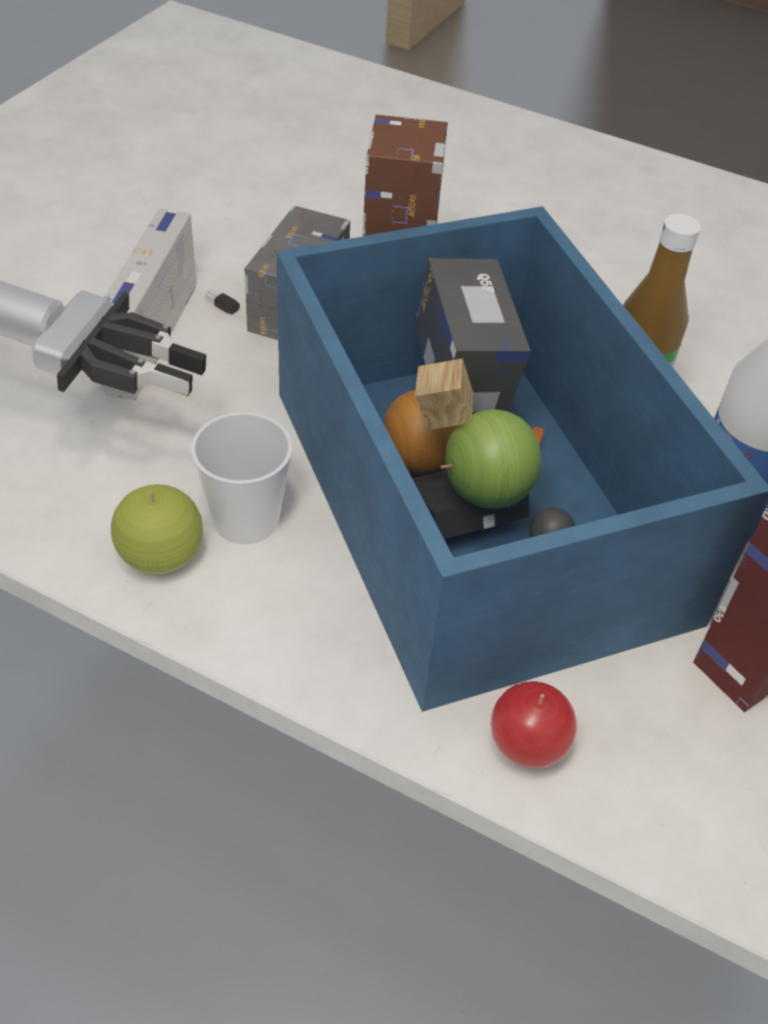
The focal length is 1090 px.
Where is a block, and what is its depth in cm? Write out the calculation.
Position in the image: (444, 394)
Edge pixels: (438, 363), (449, 425)
Span in the image = sqrt((449 - 438)**2 + (425 - 363)**2) = 63 px
Actual span ~ 5.1 cm
Distance = focal length * actual span / span in the image = 1090 * 5.1 / 63 = 88.2 cm
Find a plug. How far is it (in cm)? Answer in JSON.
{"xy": [223, 301], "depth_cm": 115.4}
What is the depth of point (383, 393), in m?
1.087
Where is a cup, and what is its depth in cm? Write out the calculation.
Position in the image: (243, 459)
Edge pixels: (225, 538), (248, 412)
Span in the image = sqrt((248 - 225)**2 + (538 - 412)**2) = 128 px
Actual span ~ 11.1 cm
Distance = focal length * actual span / span in the image = 1090 * 11.1 / 128 = 94.5 cm
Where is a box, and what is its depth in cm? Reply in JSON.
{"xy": [473, 327], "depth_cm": 92.7}
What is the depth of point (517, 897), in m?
1.391
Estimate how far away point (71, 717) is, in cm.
152.6
